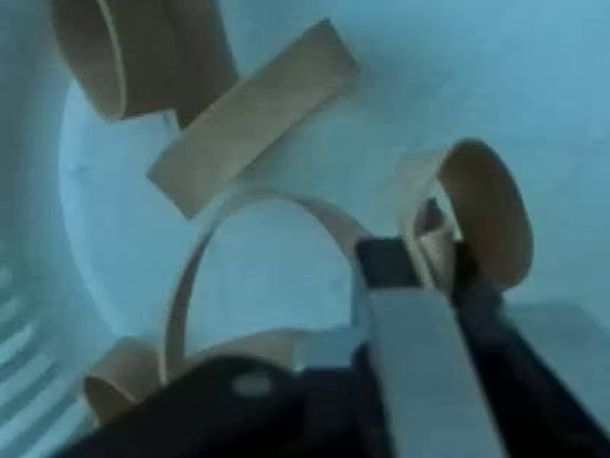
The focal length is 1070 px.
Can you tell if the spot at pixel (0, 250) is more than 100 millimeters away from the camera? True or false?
true
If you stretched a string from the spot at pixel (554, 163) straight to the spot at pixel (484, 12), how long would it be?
Just about 38 millimeters.
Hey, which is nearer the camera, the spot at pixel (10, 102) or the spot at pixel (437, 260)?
The spot at pixel (437, 260), I think.
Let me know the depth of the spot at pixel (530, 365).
Roughly 133 millimeters.
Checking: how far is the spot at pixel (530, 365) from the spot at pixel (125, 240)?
It comes to 121 millimeters.
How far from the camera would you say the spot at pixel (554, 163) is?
Depth: 234 millimeters.
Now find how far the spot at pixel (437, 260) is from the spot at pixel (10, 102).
Somewhere around 101 millimeters.
